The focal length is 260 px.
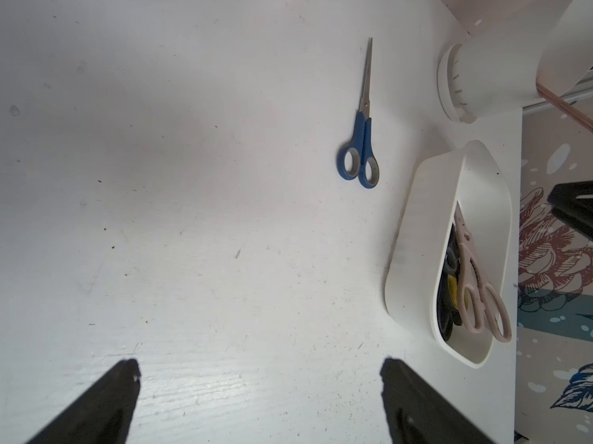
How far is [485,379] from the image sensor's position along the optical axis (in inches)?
20.52

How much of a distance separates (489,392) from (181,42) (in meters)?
0.688

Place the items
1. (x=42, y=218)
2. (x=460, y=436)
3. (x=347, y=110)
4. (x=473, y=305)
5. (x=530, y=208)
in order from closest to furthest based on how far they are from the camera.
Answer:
1. (x=460, y=436)
2. (x=42, y=218)
3. (x=347, y=110)
4. (x=473, y=305)
5. (x=530, y=208)

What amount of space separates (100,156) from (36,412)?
0.150 meters

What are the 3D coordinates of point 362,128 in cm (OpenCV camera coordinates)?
(7.2, -10.1, 31.5)

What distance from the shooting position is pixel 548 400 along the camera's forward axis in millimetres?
639

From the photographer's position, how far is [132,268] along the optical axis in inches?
6.69

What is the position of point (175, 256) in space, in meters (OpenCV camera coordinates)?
(-0.092, 0.024, 0.189)

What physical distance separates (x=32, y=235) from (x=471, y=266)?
0.466 meters

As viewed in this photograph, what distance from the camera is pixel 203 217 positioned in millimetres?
202

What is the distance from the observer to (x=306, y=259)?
26.9cm

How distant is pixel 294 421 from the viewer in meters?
0.255

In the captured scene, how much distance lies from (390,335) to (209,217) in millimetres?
274

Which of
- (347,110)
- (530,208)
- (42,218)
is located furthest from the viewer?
(530,208)

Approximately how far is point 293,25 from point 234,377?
0.312m

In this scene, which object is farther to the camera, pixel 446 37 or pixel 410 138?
pixel 446 37

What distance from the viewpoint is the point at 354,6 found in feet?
1.065

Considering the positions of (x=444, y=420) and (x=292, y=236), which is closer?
(x=444, y=420)

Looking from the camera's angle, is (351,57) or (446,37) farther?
(446,37)

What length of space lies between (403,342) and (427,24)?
0.434 meters

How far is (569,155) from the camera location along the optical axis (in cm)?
67.6

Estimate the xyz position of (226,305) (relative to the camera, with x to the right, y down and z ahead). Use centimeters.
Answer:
(-5.9, 6.5, 21.4)

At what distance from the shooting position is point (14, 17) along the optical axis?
13.3 centimetres
